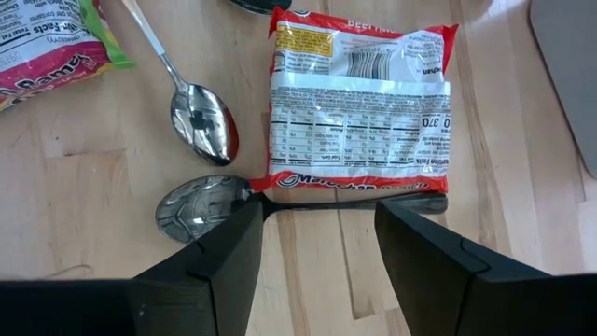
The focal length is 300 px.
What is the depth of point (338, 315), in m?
0.21
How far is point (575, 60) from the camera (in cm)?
23.9
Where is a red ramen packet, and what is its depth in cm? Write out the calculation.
Pixel: (359, 103)
Opposite edges: (269, 100), (450, 113)
Span in pixels = sqrt((450 - 269)**2 + (113 - 100)**2) = 181 px
True span ~ 11.7 cm
Distance = focal length * true span / span in pixels = 300 * 11.7 / 181 = 19.4 cm
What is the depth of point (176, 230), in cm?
16.7
